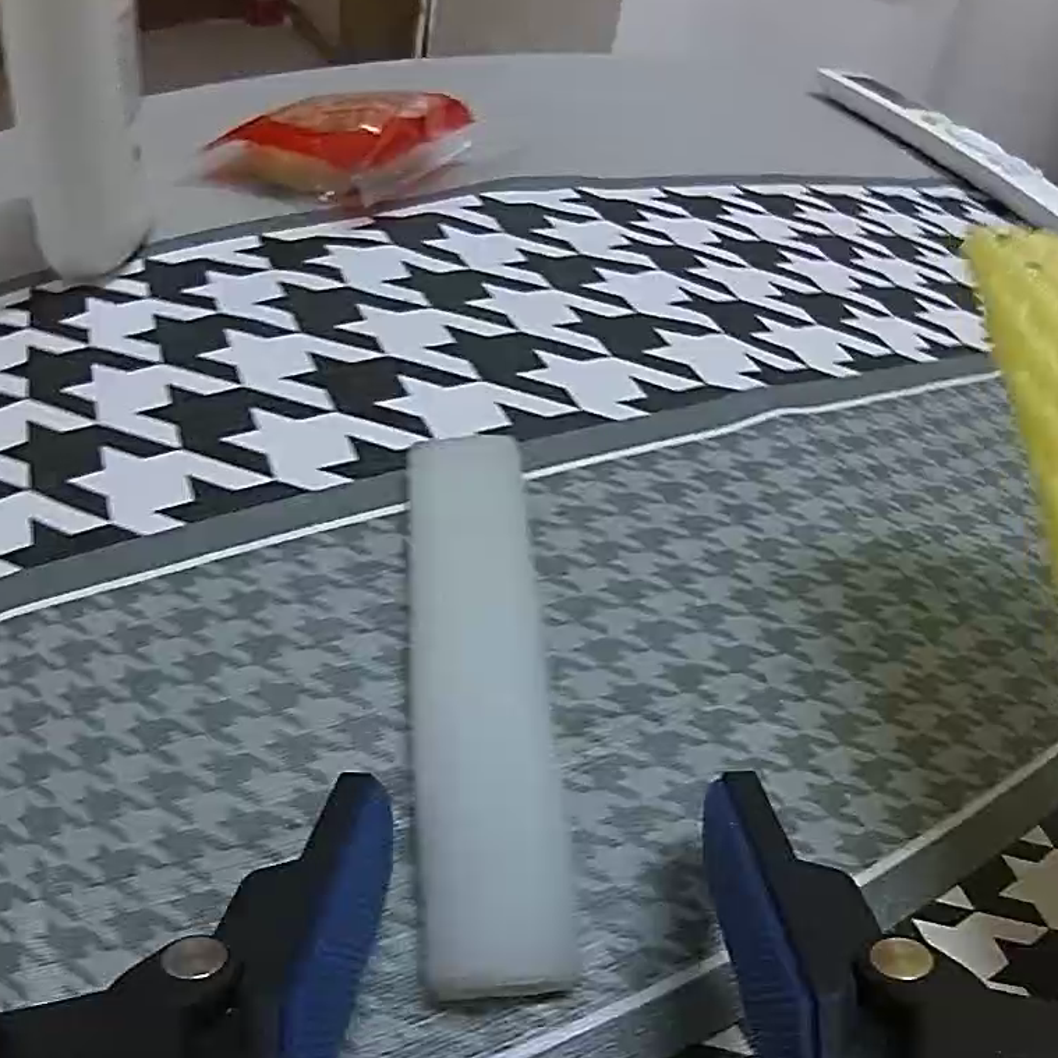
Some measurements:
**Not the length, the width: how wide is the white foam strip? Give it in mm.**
23

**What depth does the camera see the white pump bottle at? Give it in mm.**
159

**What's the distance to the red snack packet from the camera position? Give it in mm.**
244

